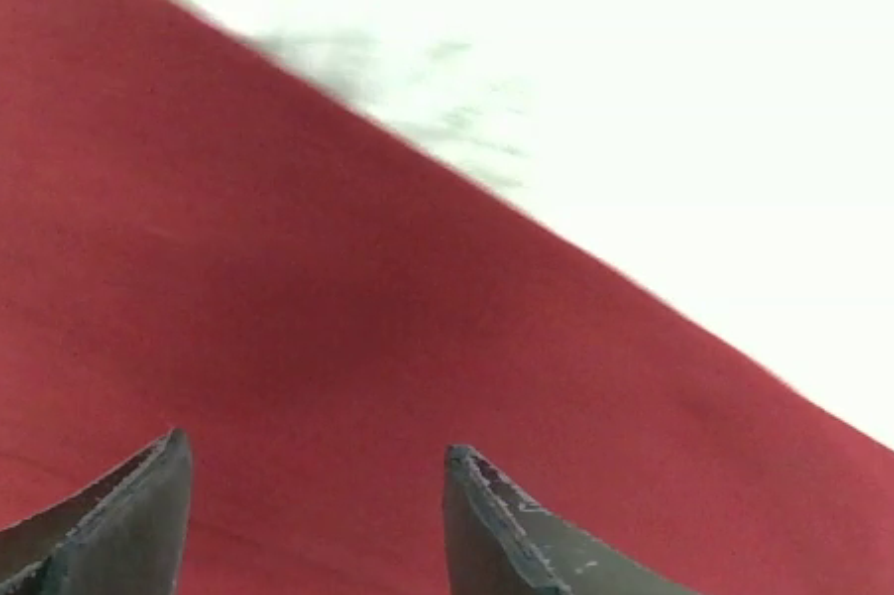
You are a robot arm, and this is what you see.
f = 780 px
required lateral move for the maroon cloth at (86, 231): Left.
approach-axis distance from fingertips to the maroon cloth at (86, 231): 5 centimetres.
